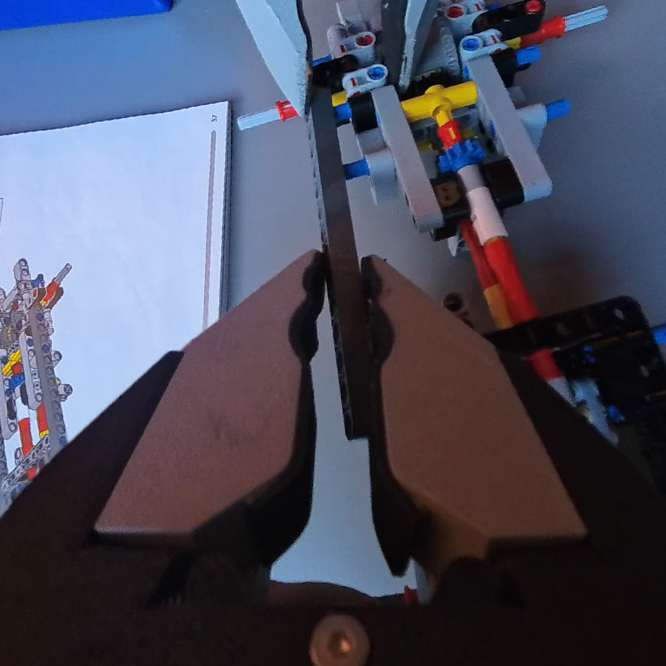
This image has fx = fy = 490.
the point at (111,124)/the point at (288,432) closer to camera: The point at (288,432).
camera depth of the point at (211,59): 22.3 cm.
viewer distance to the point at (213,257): 20.6 cm.
